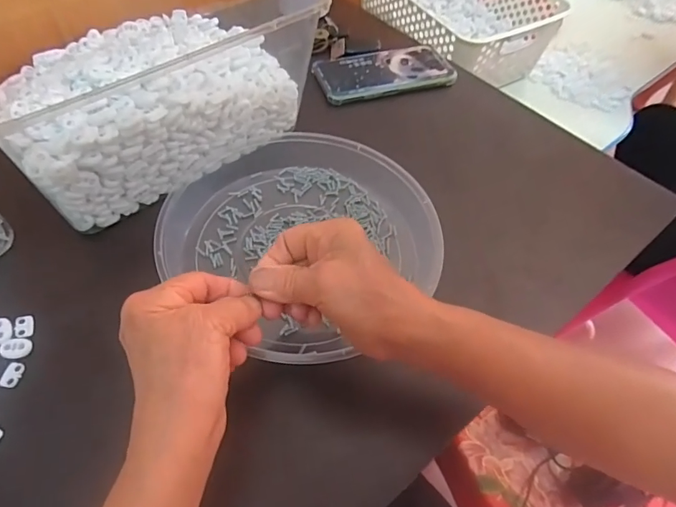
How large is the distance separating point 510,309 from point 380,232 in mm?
128

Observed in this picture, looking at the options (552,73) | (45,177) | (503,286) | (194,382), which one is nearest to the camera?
(194,382)

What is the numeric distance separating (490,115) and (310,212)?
26.1 cm

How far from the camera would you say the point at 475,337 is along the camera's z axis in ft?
0.846

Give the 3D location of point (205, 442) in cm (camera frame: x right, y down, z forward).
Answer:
(-6.5, 9.3, 21.4)

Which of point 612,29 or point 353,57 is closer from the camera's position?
point 353,57

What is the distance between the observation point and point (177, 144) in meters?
0.390

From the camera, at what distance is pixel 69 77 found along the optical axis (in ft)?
1.239

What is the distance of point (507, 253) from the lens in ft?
1.394

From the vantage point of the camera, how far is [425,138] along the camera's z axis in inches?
19.91

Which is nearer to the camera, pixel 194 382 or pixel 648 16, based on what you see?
pixel 194 382

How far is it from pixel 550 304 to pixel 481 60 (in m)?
0.424

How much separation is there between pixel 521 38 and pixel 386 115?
0.922ft

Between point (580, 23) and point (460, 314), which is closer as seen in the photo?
point (460, 314)

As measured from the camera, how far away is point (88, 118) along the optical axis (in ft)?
1.101

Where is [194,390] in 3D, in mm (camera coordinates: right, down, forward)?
(-70, 67, 213)

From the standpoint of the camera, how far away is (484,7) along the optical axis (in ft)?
2.673

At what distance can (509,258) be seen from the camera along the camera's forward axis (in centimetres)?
42.1

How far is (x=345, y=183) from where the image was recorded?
0.456m

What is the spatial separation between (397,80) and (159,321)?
439mm

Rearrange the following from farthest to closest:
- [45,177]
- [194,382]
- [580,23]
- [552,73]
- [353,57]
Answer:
1. [580,23]
2. [552,73]
3. [353,57]
4. [45,177]
5. [194,382]

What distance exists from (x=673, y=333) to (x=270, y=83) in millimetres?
806

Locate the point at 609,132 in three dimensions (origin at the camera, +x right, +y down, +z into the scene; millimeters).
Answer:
(422, -190, 741)
